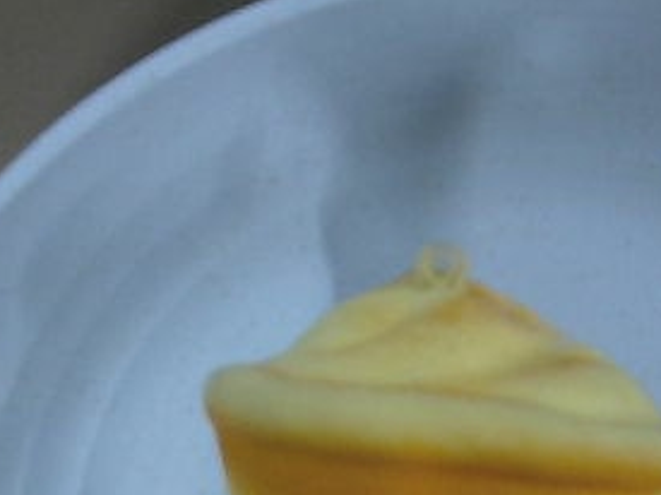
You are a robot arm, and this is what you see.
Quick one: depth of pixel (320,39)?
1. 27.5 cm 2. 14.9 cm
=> 2
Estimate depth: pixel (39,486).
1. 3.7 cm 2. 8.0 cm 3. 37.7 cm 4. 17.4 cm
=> 4
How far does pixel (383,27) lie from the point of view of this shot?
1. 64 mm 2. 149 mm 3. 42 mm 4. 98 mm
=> 2
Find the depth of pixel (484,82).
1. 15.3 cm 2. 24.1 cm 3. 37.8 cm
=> 1
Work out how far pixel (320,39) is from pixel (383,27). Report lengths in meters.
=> 0.008 m
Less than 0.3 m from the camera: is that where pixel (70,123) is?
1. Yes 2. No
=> 1
